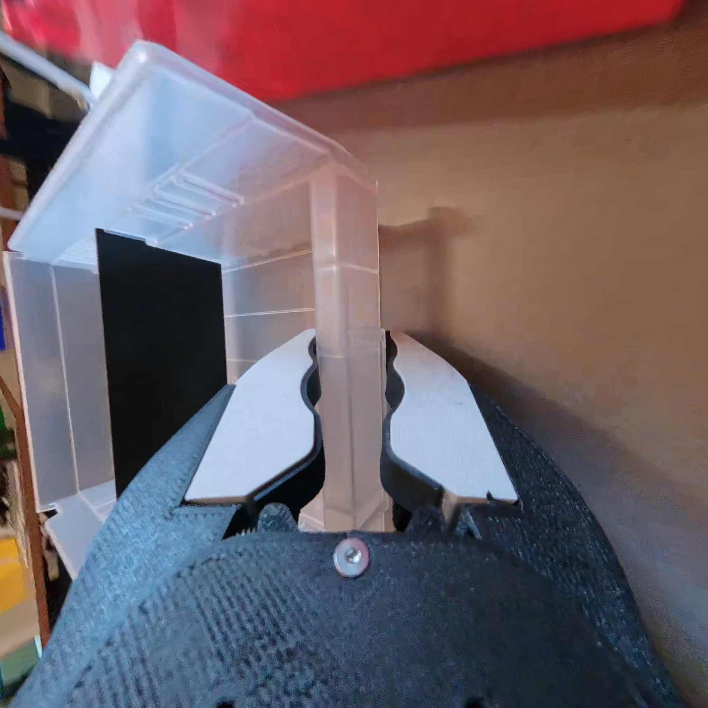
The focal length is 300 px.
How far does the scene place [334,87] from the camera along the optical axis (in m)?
0.149

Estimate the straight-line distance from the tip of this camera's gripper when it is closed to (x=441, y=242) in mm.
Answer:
58

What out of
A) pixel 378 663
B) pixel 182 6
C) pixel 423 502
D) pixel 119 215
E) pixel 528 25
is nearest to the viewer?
pixel 378 663

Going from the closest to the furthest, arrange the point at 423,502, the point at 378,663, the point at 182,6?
1. the point at 378,663
2. the point at 423,502
3. the point at 182,6

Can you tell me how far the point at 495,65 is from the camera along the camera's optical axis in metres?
0.116

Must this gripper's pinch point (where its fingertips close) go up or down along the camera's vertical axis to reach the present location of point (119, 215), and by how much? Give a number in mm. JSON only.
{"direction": "up", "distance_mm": 62}

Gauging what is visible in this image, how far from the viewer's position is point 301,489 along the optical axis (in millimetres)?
72

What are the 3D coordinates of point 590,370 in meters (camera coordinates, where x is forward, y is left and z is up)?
(0.107, -0.085, -0.006)

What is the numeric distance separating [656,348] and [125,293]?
246 mm

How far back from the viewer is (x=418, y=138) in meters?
0.137

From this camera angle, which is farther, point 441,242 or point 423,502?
point 441,242

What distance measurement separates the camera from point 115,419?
178mm

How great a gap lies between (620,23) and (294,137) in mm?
99

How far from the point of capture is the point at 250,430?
0.078m

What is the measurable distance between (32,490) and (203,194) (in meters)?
1.718

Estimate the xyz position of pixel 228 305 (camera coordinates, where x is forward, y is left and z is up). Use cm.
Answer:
(23.1, 9.7, 3.7)

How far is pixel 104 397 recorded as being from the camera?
0.287 m

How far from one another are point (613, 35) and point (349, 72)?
9.4 centimetres

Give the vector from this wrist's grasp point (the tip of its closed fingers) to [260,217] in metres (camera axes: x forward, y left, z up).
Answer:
(0.001, 0.046, 0.058)

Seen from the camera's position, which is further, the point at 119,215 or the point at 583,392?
the point at 119,215

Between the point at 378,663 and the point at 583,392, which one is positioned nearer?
the point at 378,663

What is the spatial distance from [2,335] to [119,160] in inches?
68.34

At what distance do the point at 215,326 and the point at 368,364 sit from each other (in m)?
0.154

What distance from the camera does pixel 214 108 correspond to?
0.082 metres

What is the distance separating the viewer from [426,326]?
0.142m

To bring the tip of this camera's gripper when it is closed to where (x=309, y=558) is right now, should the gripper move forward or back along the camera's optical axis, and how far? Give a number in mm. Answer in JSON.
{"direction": "back", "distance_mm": 95}

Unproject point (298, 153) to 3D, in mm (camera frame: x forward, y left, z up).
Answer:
(99, 18, 67)
